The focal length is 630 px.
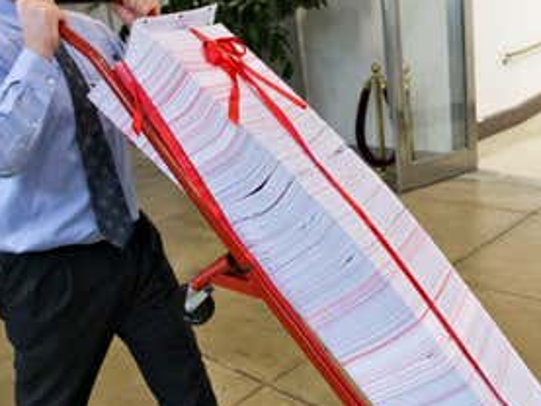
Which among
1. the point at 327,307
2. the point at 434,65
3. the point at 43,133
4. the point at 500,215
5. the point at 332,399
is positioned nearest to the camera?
the point at 327,307

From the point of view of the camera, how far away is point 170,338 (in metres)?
1.72

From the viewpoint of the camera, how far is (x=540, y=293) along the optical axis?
2895 millimetres

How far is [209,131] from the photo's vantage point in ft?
3.72

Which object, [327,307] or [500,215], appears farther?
[500,215]

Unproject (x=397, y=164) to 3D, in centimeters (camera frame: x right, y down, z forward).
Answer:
(99, -29, 479)

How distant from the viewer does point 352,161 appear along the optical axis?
1298 mm

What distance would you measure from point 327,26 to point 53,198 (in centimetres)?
468

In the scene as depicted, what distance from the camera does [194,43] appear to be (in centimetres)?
126

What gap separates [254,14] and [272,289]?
4.16 meters

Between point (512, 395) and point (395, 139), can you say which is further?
point (395, 139)

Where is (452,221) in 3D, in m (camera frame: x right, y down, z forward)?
(1.21, 0.12, 4.05)

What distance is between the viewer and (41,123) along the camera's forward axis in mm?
1270

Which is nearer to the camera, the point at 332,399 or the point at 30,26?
the point at 30,26

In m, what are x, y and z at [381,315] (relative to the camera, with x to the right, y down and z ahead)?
(0.19, 0.19, 1.06)

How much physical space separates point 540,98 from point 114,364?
19.6ft

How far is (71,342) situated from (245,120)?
0.82 meters

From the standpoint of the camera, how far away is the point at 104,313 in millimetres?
1627

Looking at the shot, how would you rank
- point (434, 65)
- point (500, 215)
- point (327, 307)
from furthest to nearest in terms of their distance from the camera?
point (434, 65) → point (500, 215) → point (327, 307)

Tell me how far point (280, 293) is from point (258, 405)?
4.37 feet

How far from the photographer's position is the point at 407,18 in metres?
5.14

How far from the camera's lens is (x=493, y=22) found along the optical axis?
19.5 ft

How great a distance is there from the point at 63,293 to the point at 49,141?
36 centimetres
